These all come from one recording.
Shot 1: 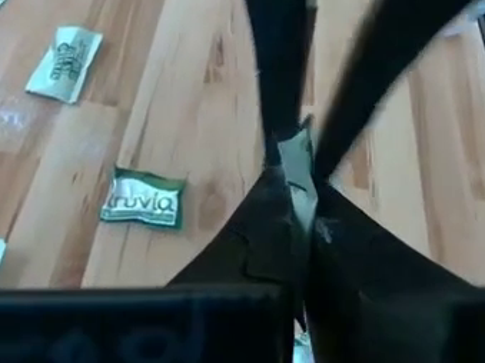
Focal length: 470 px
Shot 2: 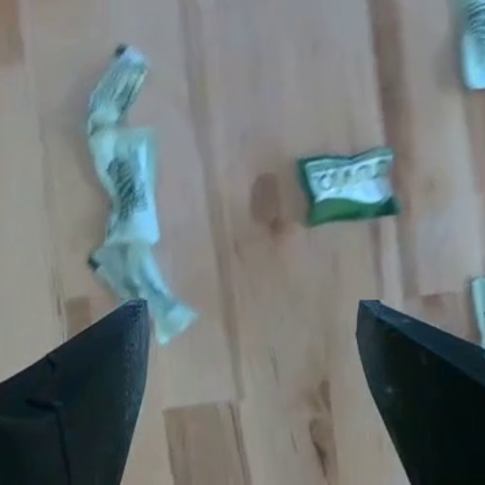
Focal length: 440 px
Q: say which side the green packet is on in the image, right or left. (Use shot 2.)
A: right
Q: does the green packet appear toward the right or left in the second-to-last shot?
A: left
